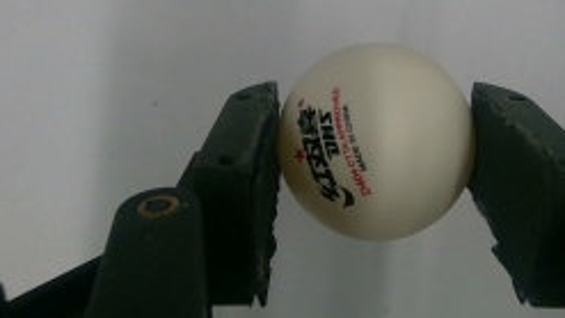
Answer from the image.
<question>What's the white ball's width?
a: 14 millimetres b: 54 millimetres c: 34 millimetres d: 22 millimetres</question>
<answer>c</answer>
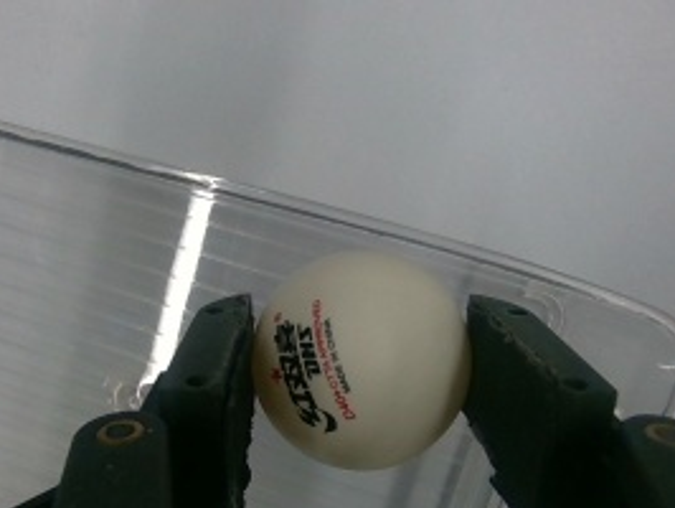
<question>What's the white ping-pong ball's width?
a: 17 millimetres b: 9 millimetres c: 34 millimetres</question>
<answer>c</answer>
